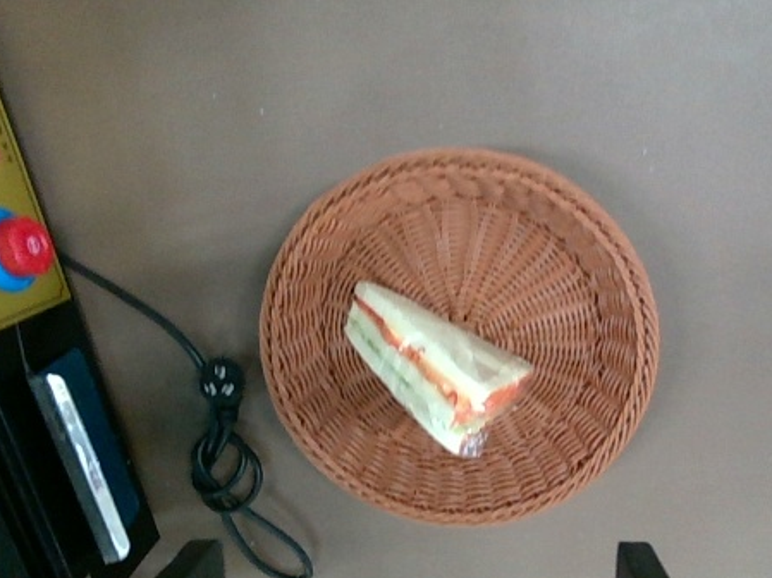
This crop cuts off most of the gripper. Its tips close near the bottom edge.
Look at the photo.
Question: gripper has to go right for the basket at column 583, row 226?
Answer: Yes.

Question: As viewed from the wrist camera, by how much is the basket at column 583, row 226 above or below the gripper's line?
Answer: Looks like 7.8 centimeters up.

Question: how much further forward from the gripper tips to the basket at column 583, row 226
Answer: 31.8 centimeters from the fingertips.

